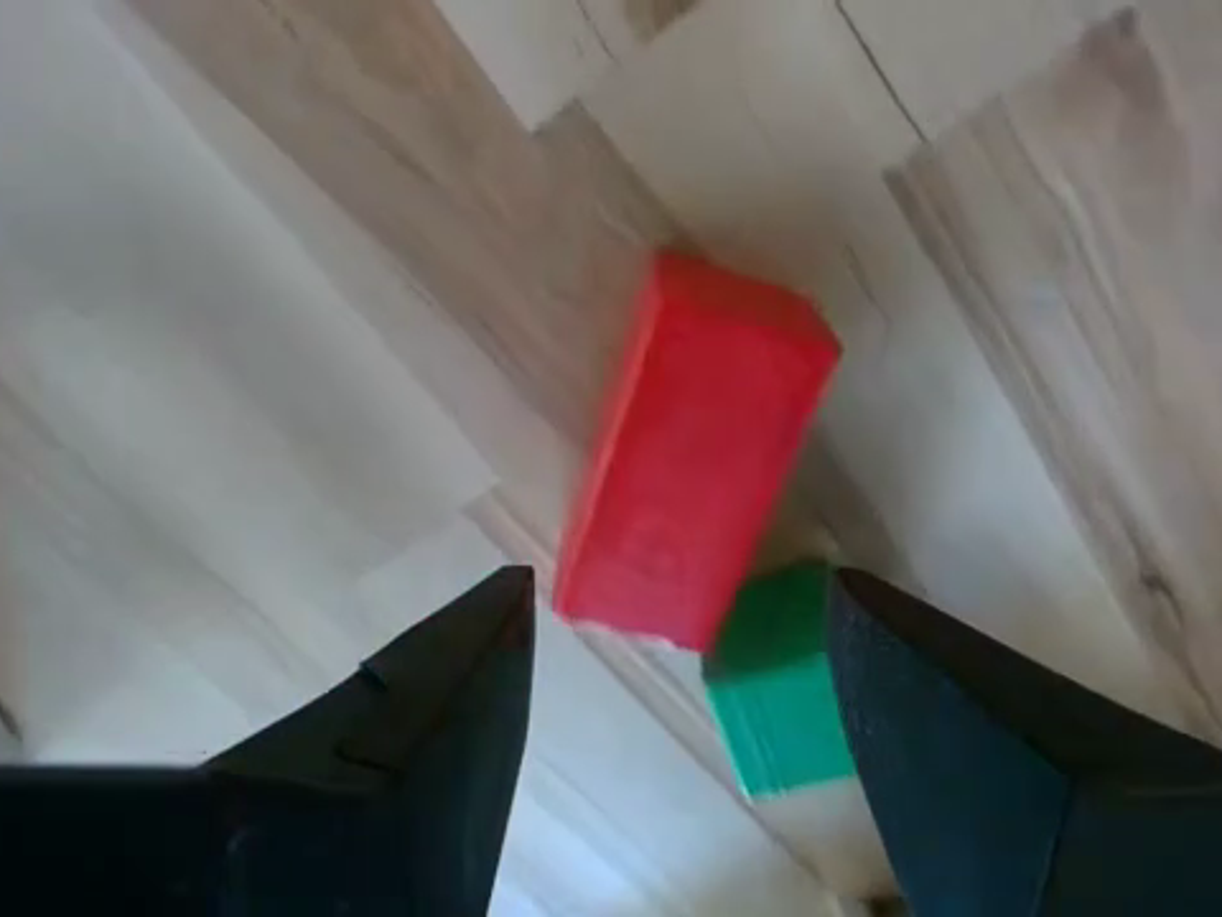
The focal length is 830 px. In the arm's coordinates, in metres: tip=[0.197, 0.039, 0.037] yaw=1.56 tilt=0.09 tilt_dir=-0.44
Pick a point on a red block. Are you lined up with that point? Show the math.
Red block: pixel (734, 347)
Spot straight below the gripper: (688, 518)
Offset right in the picture ≈ 0.007 m
Offset up in the picture ≈ 0.028 m
Picture right, in the arm's axes = (cos(yaw), sin(yaw)) = (cos(1.56), sin(1.56)) = (0.011, 1.000)
Picture up, in the arm's axes = (-sin(yaw), cos(yaw)) = (-1.000, 0.011)
Move = offset right × picture right + offset up × picture up = 0.007 × (0.011, 1.000) + 0.028 × (-1.000, 0.011) = (-0.028, 0.007) m
Target = tip + move = (0.197, 0.039) + (-0.028, 0.007) = (0.169, 0.046) m
Length of the move = √((-0.028)² + 0.007²) = 0.029 m
Lined up (within 0.02 m)? 0.029 ≥ 0.02, so no
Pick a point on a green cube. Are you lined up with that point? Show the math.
Green cube: pixel (770, 678)
Spot straight below the gripper: (688, 518)
Offset right in the picture ≈ 0.016 m
Offset up in the picture ≈ -0.034 m
Picture right, in the arm's axes = (cos(yaw), sin(yaw)) = (cos(1.56), sin(1.56)) = (0.011, 1.000)
Picture up, in the arm's axes = (-sin(yaw), cos(yaw)) = (-1.000, 0.011)
Move = offset right × picture right + offset up × picture up = 0.016 × (0.011, 1.000) + (-0.034) × (-1.000, 0.011) = (0.034, 0.016) m
Target = tip + move = (0.197, 0.039) + (0.034, 0.016) = (0.231, 0.055) m
Length of the move = √(0.034² + 0.016²) = 0.038 m
Lined up (within 0.02 m)? 0.038 ≥ 0.02, so no
